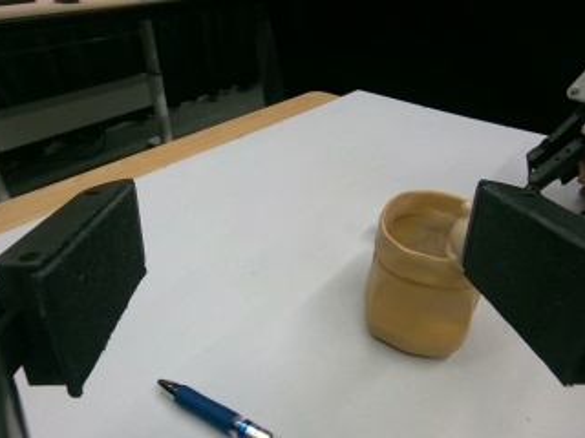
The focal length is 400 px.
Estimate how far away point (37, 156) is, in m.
1.938
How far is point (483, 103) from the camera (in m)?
0.907
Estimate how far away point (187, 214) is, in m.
0.393
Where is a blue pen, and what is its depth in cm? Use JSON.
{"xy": [194, 402], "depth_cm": 22.2}
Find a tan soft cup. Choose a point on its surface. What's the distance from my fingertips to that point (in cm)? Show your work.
Where the fingertips would meet: pixel (293, 202), depth ≈ 10.8 cm
Tan soft cup: pixel (423, 296), depth ≈ 22.8 cm
Forward = object depth - fingertip depth = 22.8 - 10.8 = 12.0 cm
Right of the fingertips ≈ 8.0 cm
Down from the fingertips ≈ 4.9 cm
Distance = √(forward² + right² + down²) = √(12.0² + 8.0² + 4.9²) = 15.2 cm
